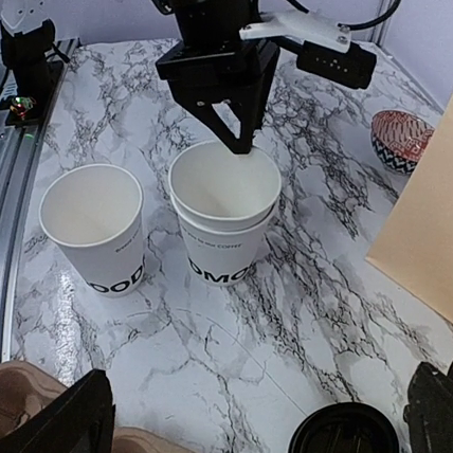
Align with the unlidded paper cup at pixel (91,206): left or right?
Should be left.

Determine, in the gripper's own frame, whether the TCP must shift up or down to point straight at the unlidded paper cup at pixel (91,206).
It's down in the gripper's frame.

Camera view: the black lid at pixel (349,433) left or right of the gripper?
Going by the photo, right.

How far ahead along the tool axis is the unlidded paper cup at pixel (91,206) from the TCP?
About 21.4 centimetres.

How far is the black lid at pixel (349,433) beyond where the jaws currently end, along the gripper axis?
Looks like 8.7 centimetres.

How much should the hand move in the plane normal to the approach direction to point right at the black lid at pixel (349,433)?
Shift 7.4 centimetres right and 18.9 centimetres down.

